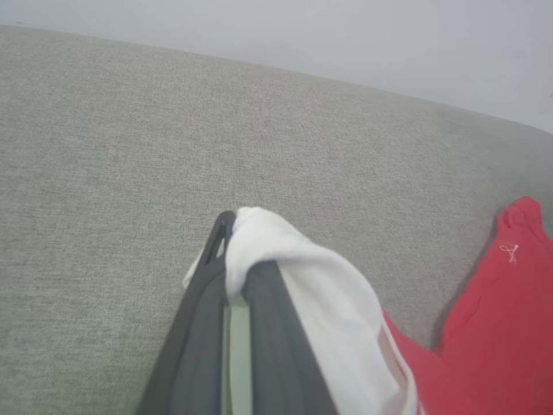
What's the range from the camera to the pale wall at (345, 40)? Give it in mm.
507
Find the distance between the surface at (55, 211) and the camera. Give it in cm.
15.3
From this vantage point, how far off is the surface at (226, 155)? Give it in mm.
220
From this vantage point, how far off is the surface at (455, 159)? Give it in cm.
31.7
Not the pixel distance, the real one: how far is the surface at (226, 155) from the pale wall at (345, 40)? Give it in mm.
419
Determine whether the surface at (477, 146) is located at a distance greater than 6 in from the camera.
yes
